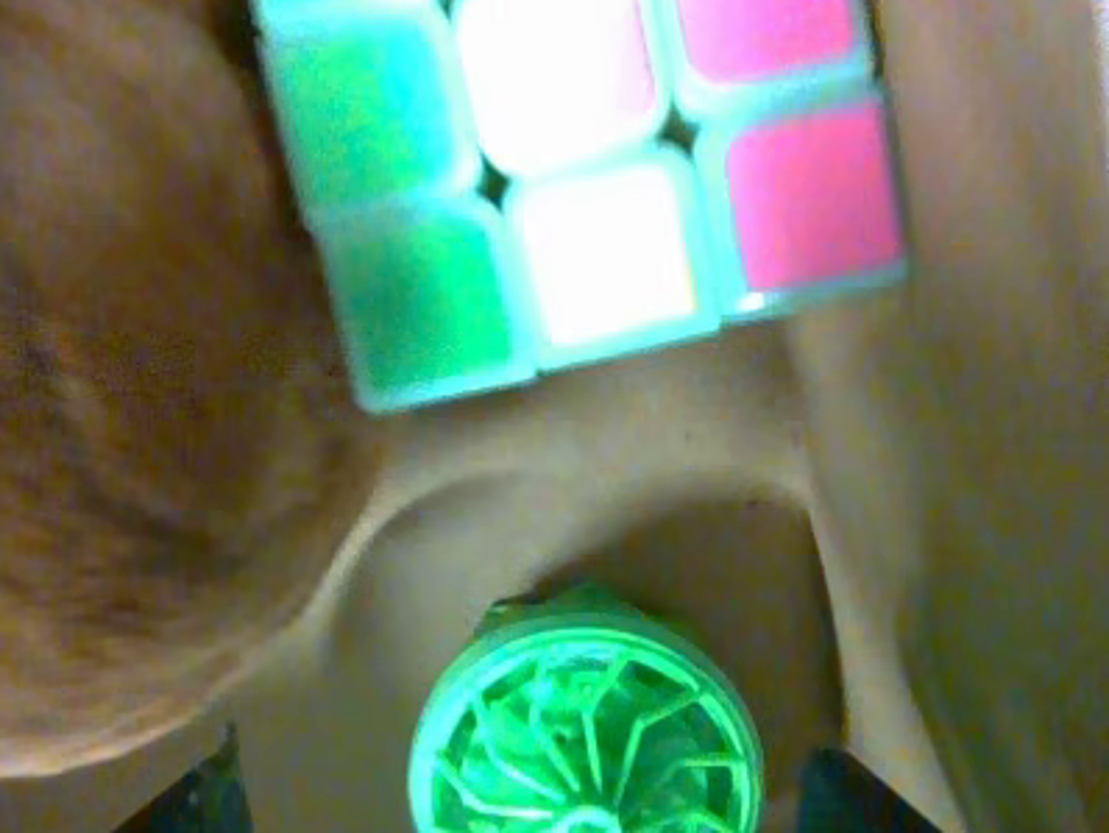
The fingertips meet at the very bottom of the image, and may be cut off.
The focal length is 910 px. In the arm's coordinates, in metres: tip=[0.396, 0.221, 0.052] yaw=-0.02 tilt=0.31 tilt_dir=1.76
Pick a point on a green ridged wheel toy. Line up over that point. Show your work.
Green ridged wheel toy: pixel (583, 764)
Spot straight below the gripper: (514, 691)
Gap right in the image ≈ 0.010 m
Gap up in the image ≈ -0.010 m
Image right, in the arm's axes = (cos(yaw), sin(yaw)) = (cos(-0.02), sin(-0.02)) = (1.000, -0.020)
Image up, in the arm's axes = (-sin(yaw), cos(yaw)) = (0.020, 1.000)
Move = gap right · image right + gap up · image up = 0.010 · (1.000, -0.020) + (-0.010) · (0.020, 1.000) = (0.010, -0.010) m
New position = tip + move = (0.396, 0.221) + (0.010, -0.010) = (0.406, 0.211) m
Length of the move = √(0.010² + (-0.010)²) = 0.014 m
Lined up before moving (within 0.02 m)? 0.014 < 0.02, so yes
